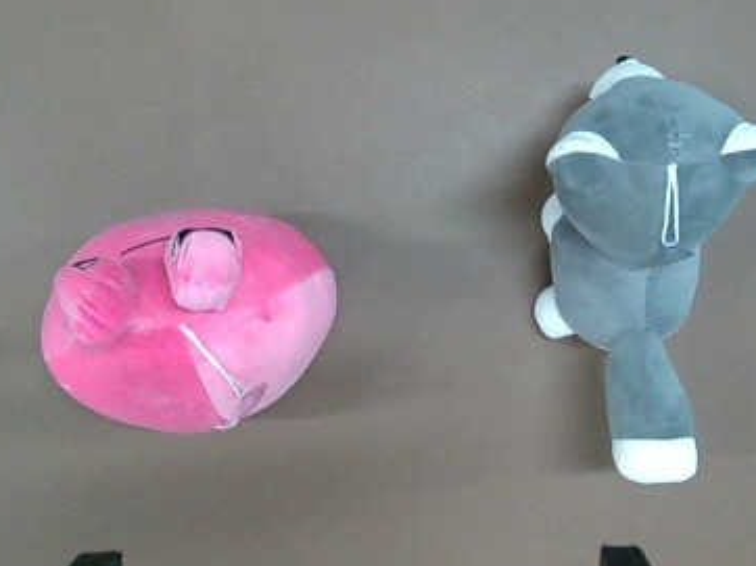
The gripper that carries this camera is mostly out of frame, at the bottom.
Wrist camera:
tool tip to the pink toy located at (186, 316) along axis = 11.7 inches
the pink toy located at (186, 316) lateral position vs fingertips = Left 4.6 inches
